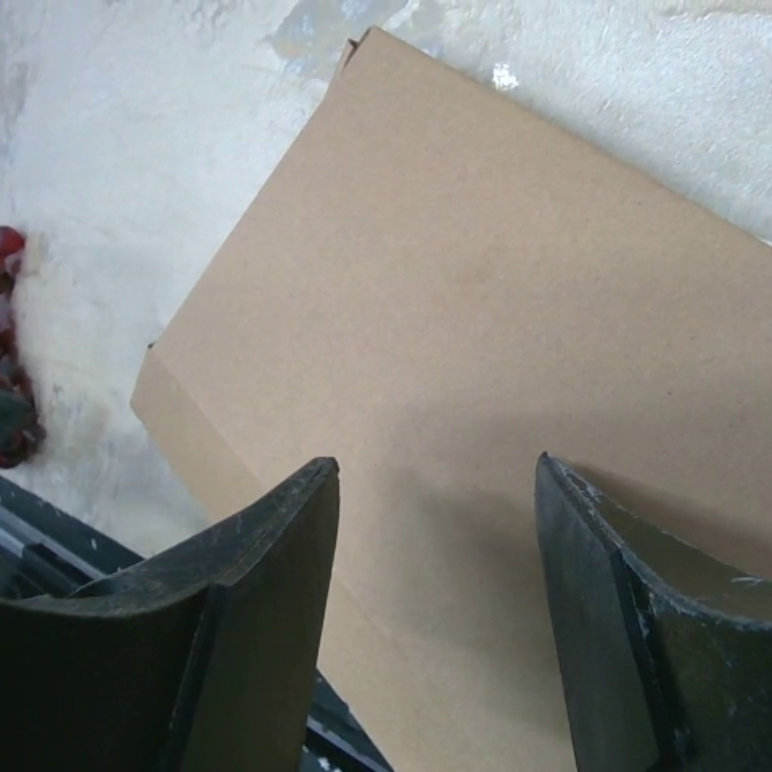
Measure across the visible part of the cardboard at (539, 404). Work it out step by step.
True span ≈ 15.4 cm
Edges: (344, 693), (680, 198)
Span in pixels = √((680 − 344)² + (693 − 198)²) = 598 px
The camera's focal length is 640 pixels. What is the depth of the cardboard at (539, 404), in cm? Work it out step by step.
Depth = focal length × true span ÷ span in pixels = 640 × 15.4 ÷ 598 = 16.5 cm
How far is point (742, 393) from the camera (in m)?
0.132
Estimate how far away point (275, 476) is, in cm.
19.2
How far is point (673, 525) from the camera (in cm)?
13.6
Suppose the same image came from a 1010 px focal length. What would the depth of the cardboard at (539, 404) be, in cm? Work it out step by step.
Depth = focal length × true span ÷ span in pixels = 1010 × 15.4 ÷ 598 = 26.0 cm
